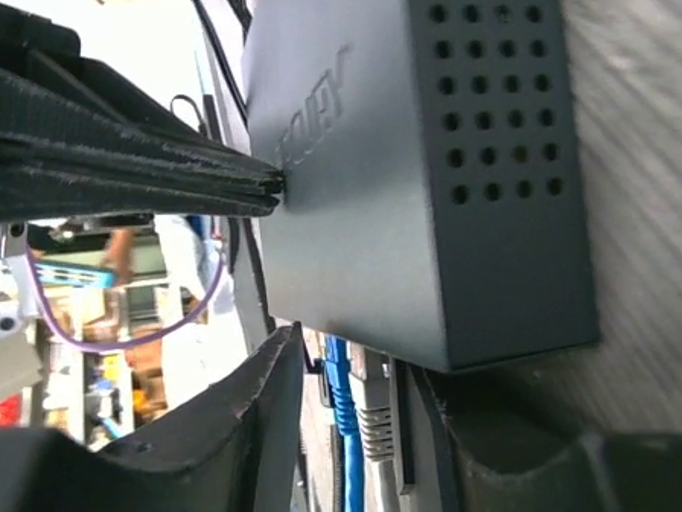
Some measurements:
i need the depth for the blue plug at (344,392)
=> about 16.3 centimeters
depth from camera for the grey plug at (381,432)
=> about 14.8 centimeters
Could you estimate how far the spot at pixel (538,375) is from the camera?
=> about 10.3 centimeters
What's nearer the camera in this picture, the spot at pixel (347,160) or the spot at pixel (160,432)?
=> the spot at pixel (160,432)
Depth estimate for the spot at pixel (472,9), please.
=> about 8.4 centimeters
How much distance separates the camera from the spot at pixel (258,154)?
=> about 21.7 centimeters
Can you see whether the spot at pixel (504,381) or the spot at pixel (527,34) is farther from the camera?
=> the spot at pixel (504,381)
